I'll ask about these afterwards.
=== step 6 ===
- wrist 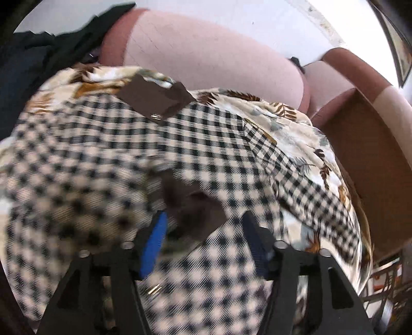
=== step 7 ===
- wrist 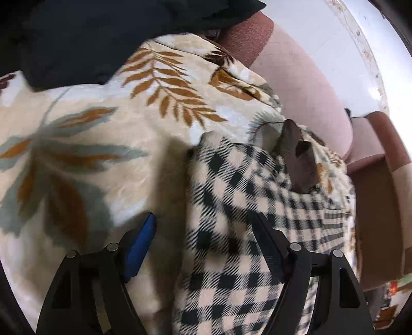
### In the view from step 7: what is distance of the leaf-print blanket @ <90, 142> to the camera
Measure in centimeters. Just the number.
9.8

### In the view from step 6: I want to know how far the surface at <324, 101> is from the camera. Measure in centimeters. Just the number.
51.1

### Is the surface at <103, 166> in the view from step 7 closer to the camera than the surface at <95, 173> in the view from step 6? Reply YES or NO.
YES.

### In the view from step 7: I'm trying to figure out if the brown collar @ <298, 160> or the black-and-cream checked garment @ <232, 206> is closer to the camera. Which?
black-and-cream checked garment

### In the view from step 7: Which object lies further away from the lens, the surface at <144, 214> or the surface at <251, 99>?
surface at <251, 99>

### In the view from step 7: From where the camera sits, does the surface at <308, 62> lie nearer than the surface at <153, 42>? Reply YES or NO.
NO.

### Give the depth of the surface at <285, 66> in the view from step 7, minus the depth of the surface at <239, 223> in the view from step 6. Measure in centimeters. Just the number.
9.8

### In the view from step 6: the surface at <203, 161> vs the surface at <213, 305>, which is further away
surface at <203, 161>

